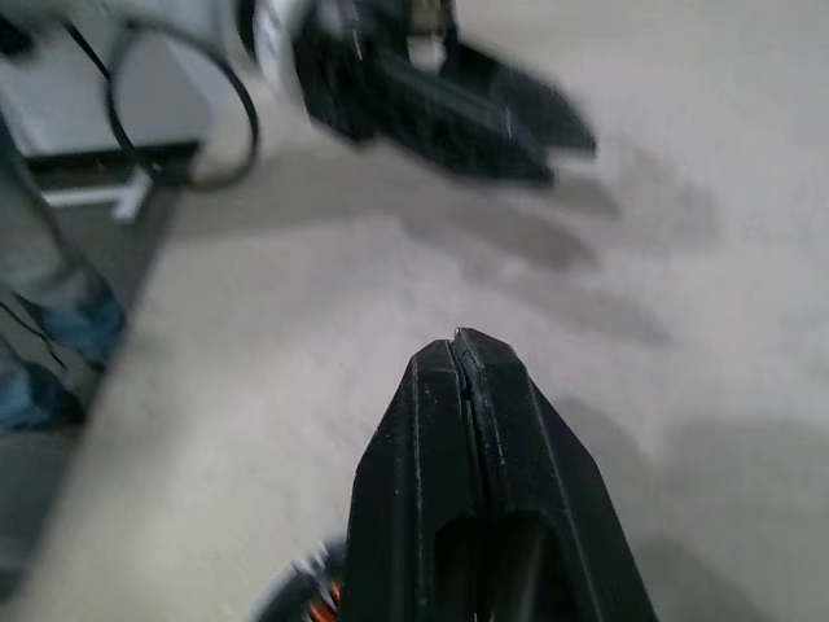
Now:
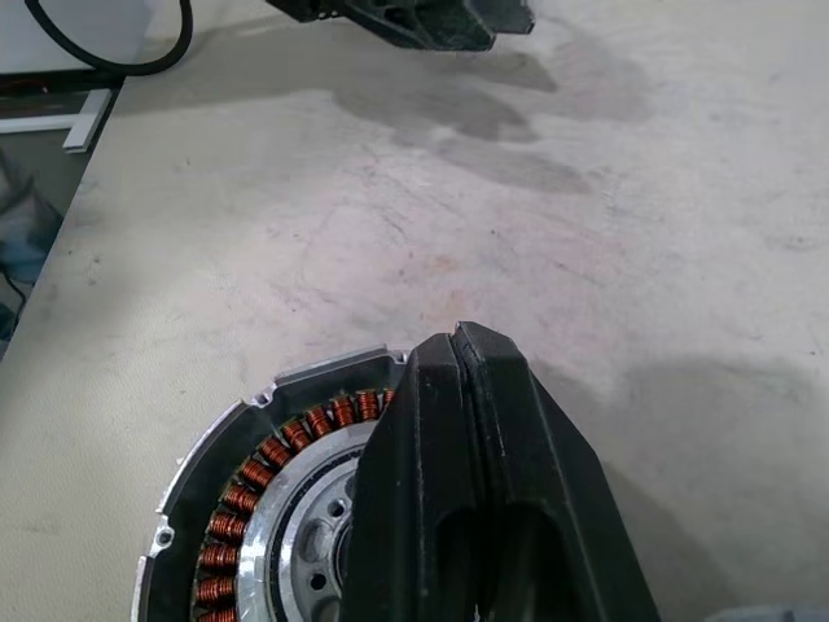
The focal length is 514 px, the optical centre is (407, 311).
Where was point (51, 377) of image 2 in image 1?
[105, 509]
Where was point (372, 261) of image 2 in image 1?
hidden
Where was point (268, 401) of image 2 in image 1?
[316, 561]
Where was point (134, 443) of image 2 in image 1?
[180, 587]
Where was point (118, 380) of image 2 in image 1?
[168, 515]
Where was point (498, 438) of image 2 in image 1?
on the gripper
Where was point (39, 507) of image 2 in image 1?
out of view
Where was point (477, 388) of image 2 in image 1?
on the gripper
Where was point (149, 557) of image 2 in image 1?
out of view
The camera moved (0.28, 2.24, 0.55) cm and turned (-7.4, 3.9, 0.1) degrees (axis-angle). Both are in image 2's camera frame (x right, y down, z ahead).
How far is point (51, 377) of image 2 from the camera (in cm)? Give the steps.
In image 1: (105, 509)
Lens distortion: small
With the camera's turn undone = (105, 509) rotated by (7.4, -3.9, -0.1) degrees = (70, 443)
Shift in y = 443 - 377 = 66 px
Pixels from centre = 443 - 311 = 132 px
Depth = (focal length × move down - pixels from centre × move ahead) / shift = (514 × 2.24 - 132 × 0.55) / 66 = (1151.36 - 72.6) / 66 = 1078.76 / 66 = 16.3 cm
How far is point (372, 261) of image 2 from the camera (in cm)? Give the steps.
In image 1: hidden, so can't triangulate
Depth ≈ 17.5 cm
